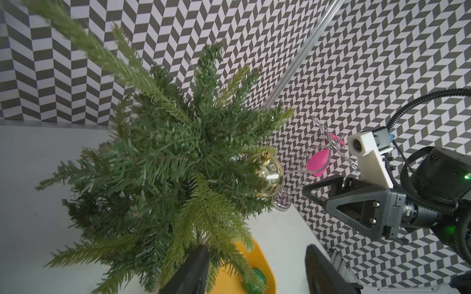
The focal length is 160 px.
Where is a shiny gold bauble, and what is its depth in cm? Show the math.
Pixel: (270, 172)
Endpoints: (270, 153), (270, 195)
Apparent size = 195 - 153 = 42 px
Actual size ≈ 5.1 cm
Distance = focal length · actual size / apparent size = 160 · 5.1 / 42 = 19.4 cm
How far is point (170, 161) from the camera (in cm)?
16.6
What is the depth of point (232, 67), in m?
0.571
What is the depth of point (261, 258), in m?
0.441
